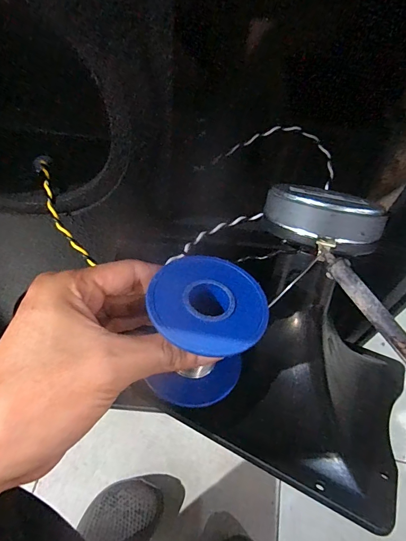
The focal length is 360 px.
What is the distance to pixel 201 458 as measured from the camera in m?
0.634

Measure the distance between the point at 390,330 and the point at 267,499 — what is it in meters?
0.538

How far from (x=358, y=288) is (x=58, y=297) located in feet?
0.534

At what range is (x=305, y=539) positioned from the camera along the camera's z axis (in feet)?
1.911

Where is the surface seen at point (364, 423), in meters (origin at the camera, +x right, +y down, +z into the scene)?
(0.105, 0.100, 0.236)

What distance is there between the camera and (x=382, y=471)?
0.220 metres

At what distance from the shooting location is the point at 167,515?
584 mm

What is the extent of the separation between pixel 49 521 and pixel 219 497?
0.312m

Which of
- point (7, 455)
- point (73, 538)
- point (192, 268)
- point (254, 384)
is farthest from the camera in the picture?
point (73, 538)

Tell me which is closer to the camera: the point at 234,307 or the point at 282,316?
the point at 234,307

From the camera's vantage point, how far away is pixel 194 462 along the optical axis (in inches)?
24.82

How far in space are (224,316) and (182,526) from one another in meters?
0.552

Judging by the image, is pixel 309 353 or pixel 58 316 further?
pixel 309 353

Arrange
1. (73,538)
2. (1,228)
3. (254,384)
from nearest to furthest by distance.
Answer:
(254,384)
(1,228)
(73,538)

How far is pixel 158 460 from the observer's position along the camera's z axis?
62.9 centimetres

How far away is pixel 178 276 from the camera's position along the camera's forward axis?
0.650 feet

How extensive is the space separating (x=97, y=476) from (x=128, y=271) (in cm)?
55.0

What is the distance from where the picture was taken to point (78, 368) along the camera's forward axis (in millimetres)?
160

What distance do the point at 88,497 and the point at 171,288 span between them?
0.560 m

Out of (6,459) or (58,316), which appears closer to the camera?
(6,459)

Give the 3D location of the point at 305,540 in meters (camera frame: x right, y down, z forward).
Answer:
(0.164, 0.432, 0.582)

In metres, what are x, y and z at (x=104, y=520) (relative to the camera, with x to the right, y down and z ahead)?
(-0.146, 0.370, 0.539)

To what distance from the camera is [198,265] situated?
20.5 cm
